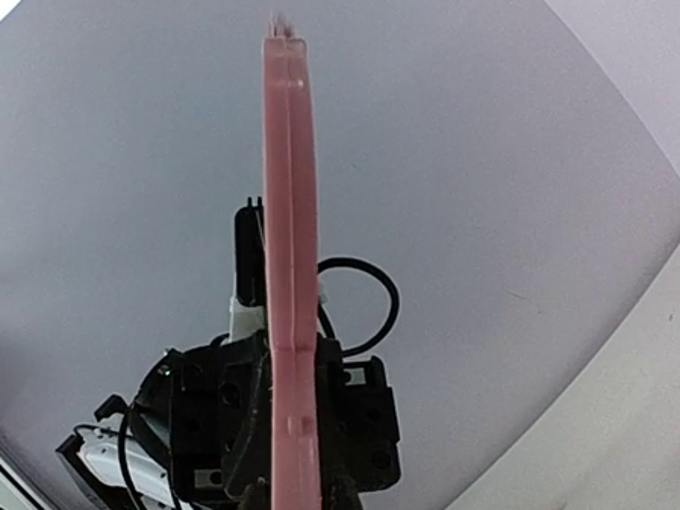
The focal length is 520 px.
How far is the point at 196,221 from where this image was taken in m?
0.65

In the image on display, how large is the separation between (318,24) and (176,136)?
9.70 inches

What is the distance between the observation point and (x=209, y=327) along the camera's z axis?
0.65 m

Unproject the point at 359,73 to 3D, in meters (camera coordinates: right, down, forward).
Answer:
(0.029, -0.244, 0.673)

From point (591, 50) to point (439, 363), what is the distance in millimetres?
538

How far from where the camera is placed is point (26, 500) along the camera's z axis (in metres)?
0.59

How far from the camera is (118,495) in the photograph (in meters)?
0.46

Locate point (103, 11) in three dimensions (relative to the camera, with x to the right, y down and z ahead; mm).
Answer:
(-326, -341, 619)

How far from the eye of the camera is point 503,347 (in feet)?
2.32

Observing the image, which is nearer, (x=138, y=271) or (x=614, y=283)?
(x=138, y=271)

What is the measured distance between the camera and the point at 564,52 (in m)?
0.72

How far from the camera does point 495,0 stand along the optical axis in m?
0.70

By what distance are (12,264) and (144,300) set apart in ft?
0.65

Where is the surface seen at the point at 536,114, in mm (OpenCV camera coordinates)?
(293, -204, 714)

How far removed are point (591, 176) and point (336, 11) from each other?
448 mm

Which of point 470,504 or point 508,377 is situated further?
point 508,377

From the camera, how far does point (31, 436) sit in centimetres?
61.7

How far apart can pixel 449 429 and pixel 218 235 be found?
41.3cm

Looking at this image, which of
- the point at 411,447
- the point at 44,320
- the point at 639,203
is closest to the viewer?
the point at 44,320

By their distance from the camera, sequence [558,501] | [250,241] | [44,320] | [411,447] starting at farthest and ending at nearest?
[411,447]
[44,320]
[558,501]
[250,241]

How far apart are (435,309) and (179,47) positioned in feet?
1.62

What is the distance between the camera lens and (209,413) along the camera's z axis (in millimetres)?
222

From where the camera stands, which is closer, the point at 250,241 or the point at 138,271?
the point at 250,241
